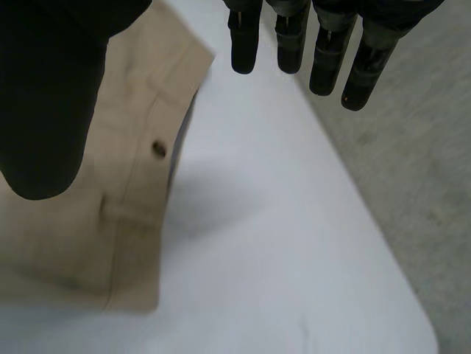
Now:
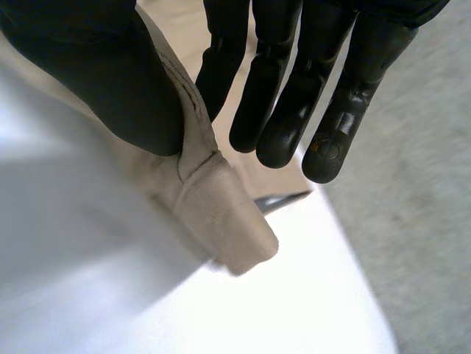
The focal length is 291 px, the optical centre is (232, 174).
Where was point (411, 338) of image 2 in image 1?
[456, 335]
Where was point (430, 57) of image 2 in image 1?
[457, 59]
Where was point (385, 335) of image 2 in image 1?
[425, 329]
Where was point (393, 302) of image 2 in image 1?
[434, 298]
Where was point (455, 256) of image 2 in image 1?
out of view
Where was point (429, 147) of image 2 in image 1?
[461, 145]
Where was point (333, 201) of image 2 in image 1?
[368, 201]
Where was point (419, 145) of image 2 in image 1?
[451, 144]
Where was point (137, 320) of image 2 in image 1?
[184, 276]
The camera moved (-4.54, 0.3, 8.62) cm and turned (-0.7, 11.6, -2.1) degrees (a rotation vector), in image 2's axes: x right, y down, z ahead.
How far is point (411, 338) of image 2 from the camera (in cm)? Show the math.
Same point in image 1: (456, 335)
Lens distortion: small
Corrected for the turn = (456, 335) rotated by (0.7, -11.6, 2.1) degrees = (368, 318)
Parallax in x = 368 − 411 = -43 px
Pixels from centre = 368 − 232 = 136 px
Depth = (focal length × move right − pixels from centre × move ahead) / parallax = (291 × (-4.54) − 136 × 8.62) / (-43) = (-1321.14 − 1172.32) / (-43) = -2493.46 / (-43) = 58.0 cm
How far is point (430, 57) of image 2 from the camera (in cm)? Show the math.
Same point in image 1: (457, 59)
Lens distortion: small
Corrected for the turn = (457, 59) rotated by (0.7, -11.6, 2.1) degrees = (379, 75)
Parallax in x = 379 − 430 = -51 px
Pixels from centre = 379 − 232 = 147 px
Depth = (focal length × move right − pixels from centre × move ahead) / parallax = (291 × (-4.54) − 147 × 8.62) / (-51) = (-1321.14 − 1267.14) / (-51) = -2588.28 / (-51) = 50.8 cm
